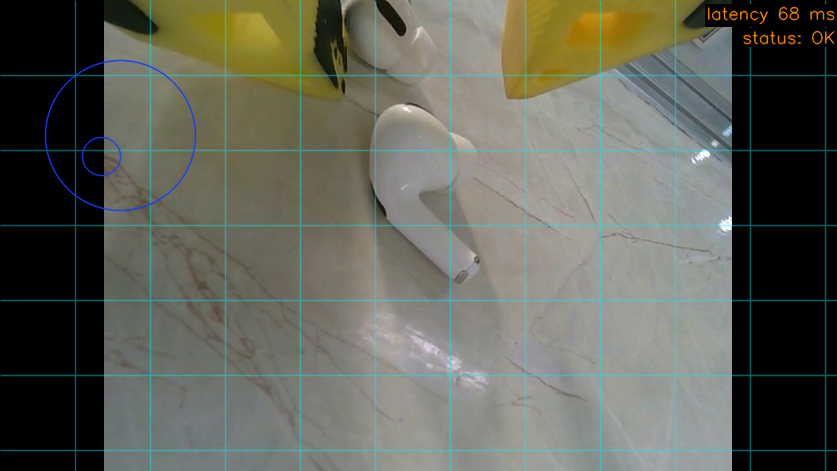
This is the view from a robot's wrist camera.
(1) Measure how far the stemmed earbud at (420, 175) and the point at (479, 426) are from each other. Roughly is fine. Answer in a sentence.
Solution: A straight line from the stemmed earbud at (420, 175) to the point at (479, 426) would be 4cm long.
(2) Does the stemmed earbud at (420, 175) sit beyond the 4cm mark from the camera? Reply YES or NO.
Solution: YES
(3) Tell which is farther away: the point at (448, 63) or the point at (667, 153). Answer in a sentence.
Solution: Of the point at (448, 63) and the point at (667, 153), the more distant from the viewpoint is the point at (667, 153).
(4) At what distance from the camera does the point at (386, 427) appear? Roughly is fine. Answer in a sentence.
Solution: The camera sees the point at (386, 427) at a depth of 6cm.
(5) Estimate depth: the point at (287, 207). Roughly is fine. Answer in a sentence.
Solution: The picture puts the point at (287, 207) at a depth of 7cm.
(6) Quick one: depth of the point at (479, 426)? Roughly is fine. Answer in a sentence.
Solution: In this image, the depth of the point at (479, 426) is roughly 7cm.
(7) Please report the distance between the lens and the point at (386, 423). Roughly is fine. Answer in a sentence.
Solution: The point at (386, 423) sits 6cm from the camera.
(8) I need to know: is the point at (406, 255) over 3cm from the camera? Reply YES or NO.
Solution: YES
